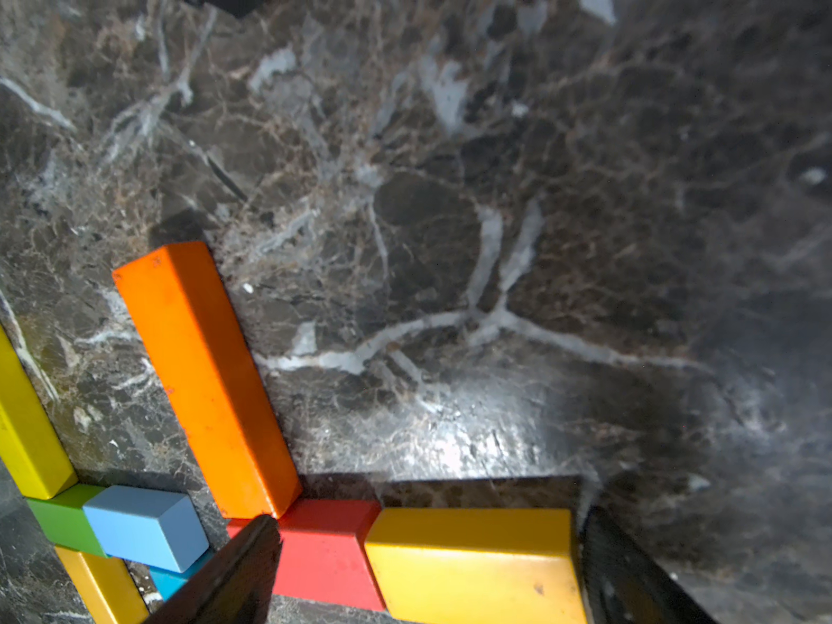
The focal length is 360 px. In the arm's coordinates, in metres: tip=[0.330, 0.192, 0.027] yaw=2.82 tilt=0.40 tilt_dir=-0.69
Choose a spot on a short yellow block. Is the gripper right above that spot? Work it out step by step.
Short yellow block: pixel (474, 566)
Spot straight below the gripper: (448, 485)
Offset right in the picture ≈ 0.013 m
Offset up in the picture ≈ -0.010 m
Picture right, in the arm's axes = (cos(yaw), sin(yaw)) = (cos(2.82), sin(2.82)) = (-0.949, 0.316)
Picture up, in the arm's axes = (-sin(yaw), cos(yaw)) = (-0.316, -0.949)
Move = offset right × picture right + offset up × picture up = 0.013 × (-0.949, 0.316) + (-0.010) × (-0.316, -0.949) = (-0.009, 0.014) m
Goal = tip + move = (0.330, 0.192) + (-0.009, 0.014) = (0.321, 0.206) m
Distance to move = √((-0.009)² + 0.014²) = 0.017 m
Lined up (within 0.02 m)? 0.017 < 0.02, so yes
